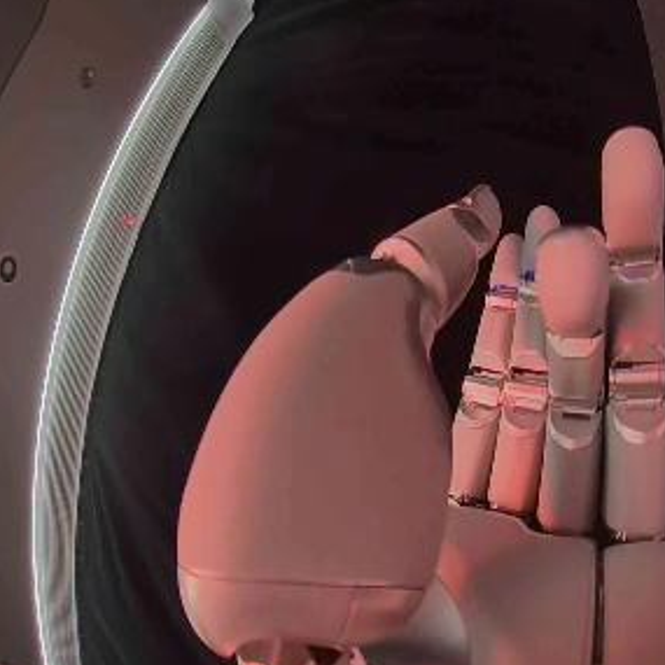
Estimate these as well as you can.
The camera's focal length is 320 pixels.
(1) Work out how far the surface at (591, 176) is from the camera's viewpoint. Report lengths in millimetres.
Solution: approximately 480 millimetres
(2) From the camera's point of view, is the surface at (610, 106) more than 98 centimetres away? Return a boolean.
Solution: false
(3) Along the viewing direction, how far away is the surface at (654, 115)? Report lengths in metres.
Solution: approximately 0.408 metres
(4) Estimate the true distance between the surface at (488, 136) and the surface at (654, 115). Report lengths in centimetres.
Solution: approximately 43.1 centimetres
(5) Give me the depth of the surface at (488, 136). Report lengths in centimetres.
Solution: approximately 61.0 centimetres
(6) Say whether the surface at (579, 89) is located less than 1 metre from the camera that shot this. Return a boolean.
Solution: true
